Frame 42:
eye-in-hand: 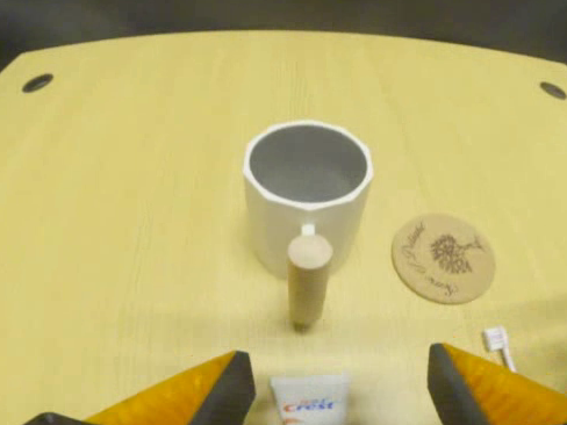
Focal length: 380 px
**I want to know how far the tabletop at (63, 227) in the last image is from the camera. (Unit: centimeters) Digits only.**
31.9

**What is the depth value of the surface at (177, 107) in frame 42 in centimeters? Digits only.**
43.7

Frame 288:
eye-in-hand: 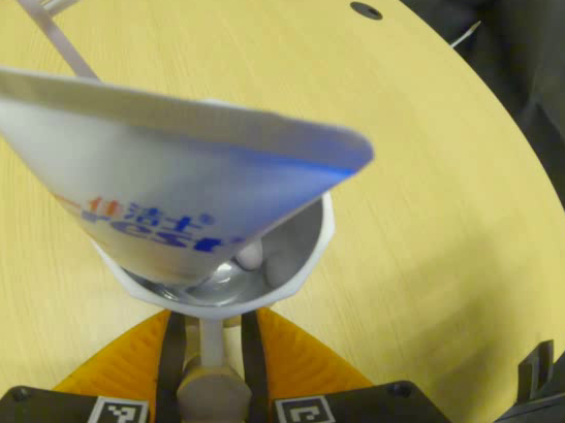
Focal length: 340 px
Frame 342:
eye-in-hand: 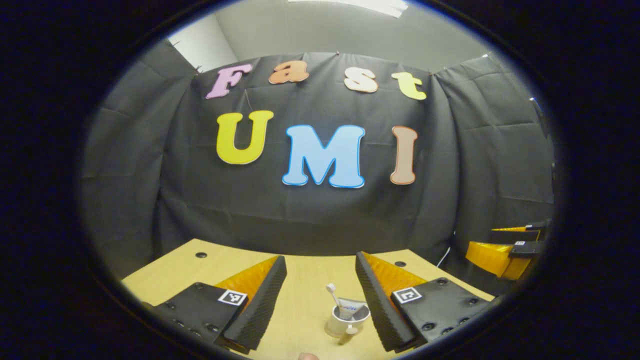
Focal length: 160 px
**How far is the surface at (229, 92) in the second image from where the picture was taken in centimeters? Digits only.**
31.9

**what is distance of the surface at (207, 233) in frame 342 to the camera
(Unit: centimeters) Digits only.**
62.3

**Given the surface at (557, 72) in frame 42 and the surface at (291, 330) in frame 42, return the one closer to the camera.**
surface at (291, 330) in frame 42

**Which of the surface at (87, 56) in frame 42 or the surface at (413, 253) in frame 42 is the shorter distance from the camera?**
surface at (413, 253) in frame 42

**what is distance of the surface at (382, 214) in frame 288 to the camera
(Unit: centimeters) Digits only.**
31.8

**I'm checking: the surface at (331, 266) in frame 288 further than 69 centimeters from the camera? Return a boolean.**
False

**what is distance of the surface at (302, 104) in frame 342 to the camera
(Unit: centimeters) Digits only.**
59.8

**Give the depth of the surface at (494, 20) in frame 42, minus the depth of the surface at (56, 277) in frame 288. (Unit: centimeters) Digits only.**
31.3

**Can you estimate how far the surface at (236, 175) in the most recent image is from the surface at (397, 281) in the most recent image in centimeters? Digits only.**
68.5

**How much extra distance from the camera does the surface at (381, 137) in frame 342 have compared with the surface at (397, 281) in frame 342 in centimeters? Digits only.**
54.0

